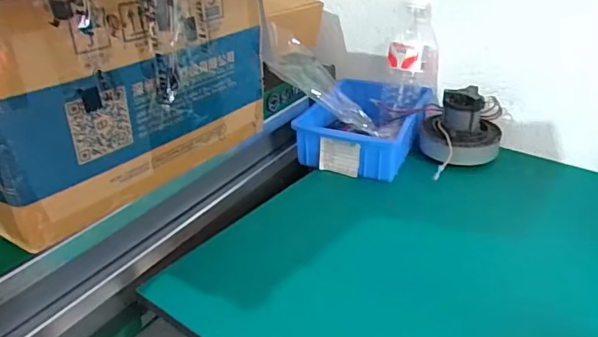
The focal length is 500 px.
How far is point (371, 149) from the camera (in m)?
0.805
